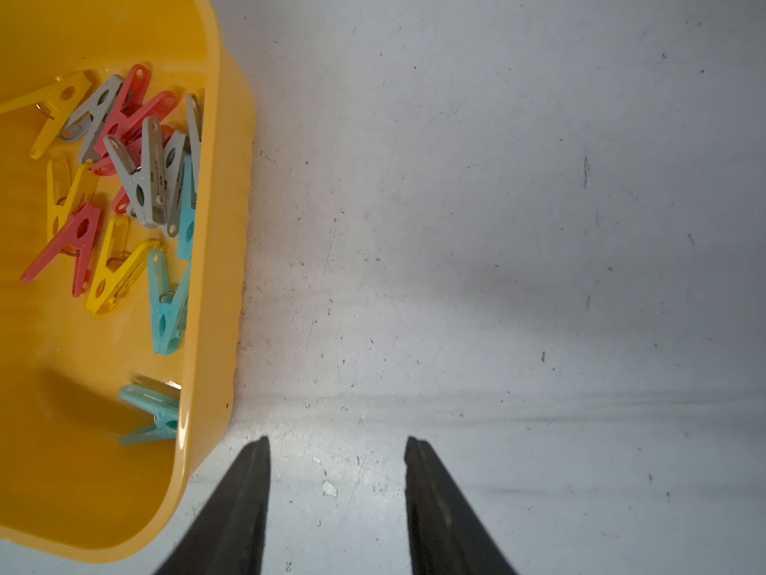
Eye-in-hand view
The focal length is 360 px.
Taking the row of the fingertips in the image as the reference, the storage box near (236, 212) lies above it.
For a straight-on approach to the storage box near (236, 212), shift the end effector 0.053 metres to the left and 0.024 metres up.
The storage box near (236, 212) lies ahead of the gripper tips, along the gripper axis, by 0.110 metres.
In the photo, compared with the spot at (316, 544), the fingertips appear higher.
